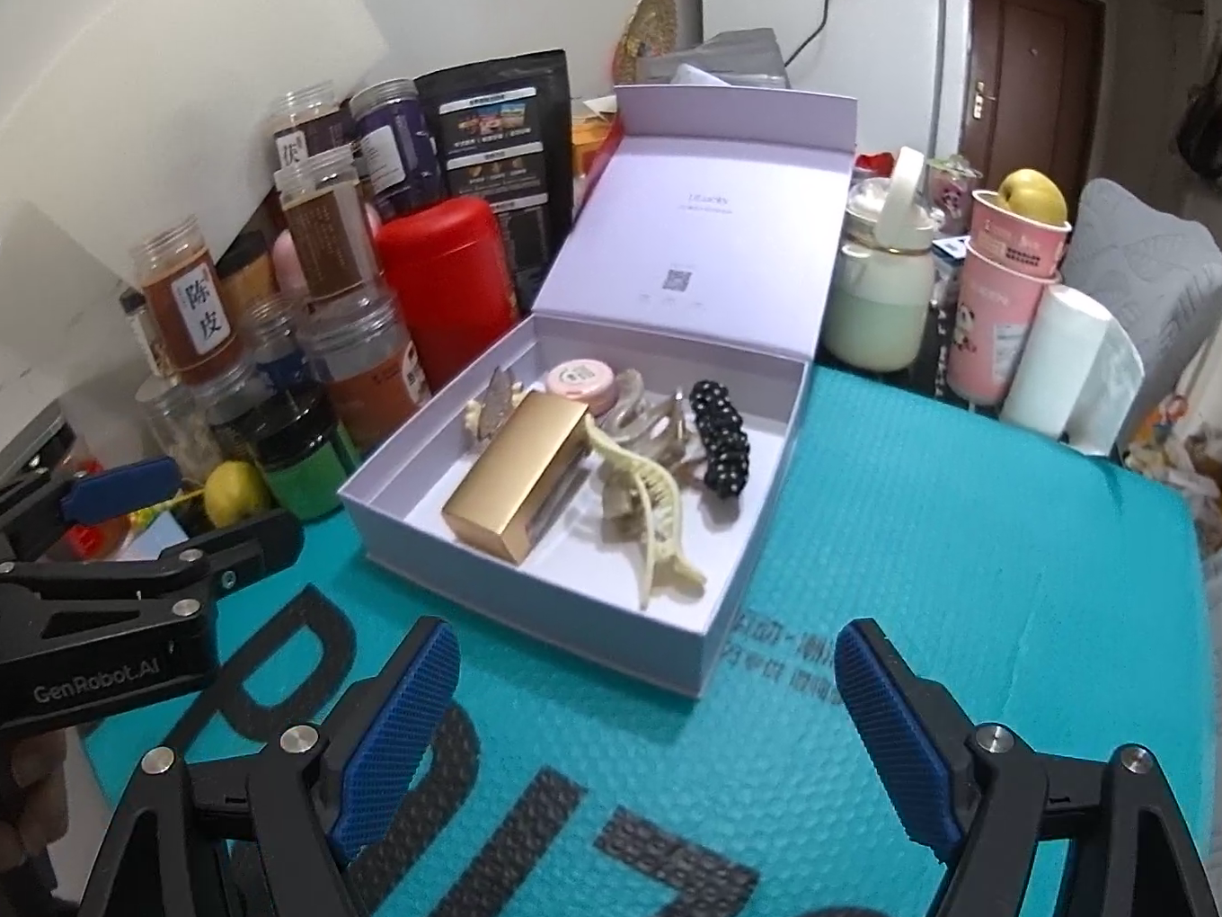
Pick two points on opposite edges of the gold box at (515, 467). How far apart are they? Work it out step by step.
Physical size ≈ 5.0 cm
Opposite edges: (487, 448), (557, 496)
Size in pixels = √((557 - 487)² + (496 - 448)²) = 85 px
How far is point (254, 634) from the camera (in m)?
0.271
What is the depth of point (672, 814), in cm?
20.7
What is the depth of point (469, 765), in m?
0.225
